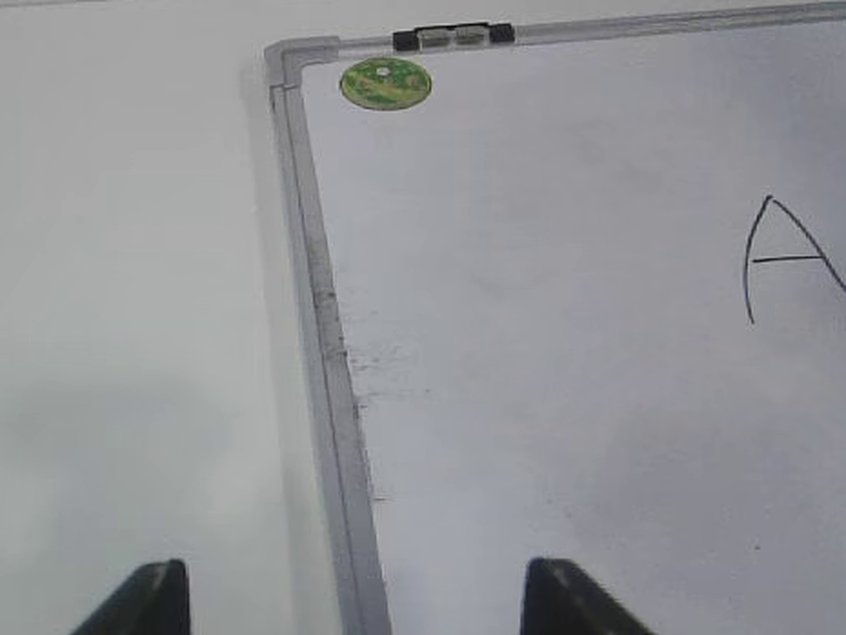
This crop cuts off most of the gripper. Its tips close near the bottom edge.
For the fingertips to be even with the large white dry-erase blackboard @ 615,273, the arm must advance 0.319m.
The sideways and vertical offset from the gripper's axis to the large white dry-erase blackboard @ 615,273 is 0.128m to the right and 0.030m down.
